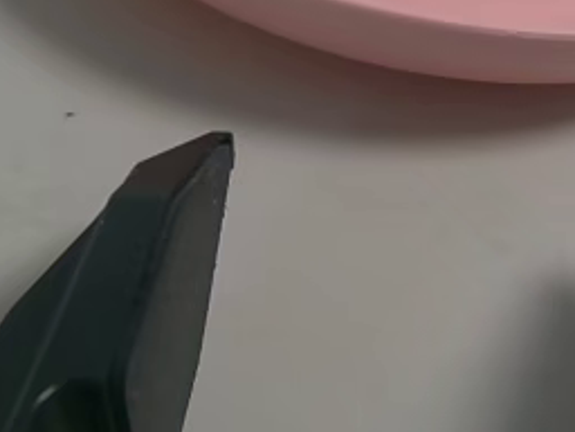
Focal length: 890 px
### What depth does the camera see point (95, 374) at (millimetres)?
82 millimetres.

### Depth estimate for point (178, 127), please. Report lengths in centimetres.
17.4 centimetres.

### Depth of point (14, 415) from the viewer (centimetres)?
7.9 centimetres.

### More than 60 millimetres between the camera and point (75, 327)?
Yes.

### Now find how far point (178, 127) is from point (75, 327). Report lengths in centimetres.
9.1 centimetres.

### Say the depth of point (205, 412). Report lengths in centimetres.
13.6 centimetres.

